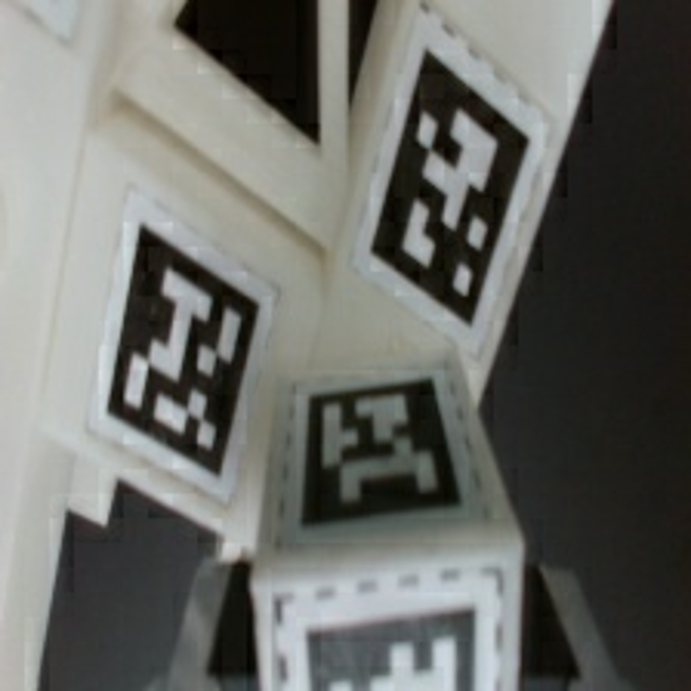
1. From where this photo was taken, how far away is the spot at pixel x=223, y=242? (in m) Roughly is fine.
around 0.08 m
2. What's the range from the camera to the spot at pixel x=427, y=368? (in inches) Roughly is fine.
around 3 in
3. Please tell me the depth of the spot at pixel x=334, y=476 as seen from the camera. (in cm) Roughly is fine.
around 7 cm
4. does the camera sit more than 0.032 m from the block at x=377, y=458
yes
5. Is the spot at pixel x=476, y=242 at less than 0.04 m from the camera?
no
